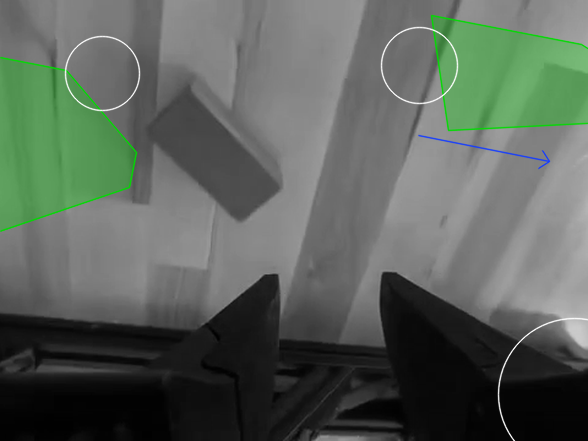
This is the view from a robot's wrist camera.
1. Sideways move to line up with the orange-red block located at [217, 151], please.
Left: 4.6 centimetres
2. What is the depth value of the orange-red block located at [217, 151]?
Approximately 17.7 centimetres
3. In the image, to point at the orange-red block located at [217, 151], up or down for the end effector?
Up
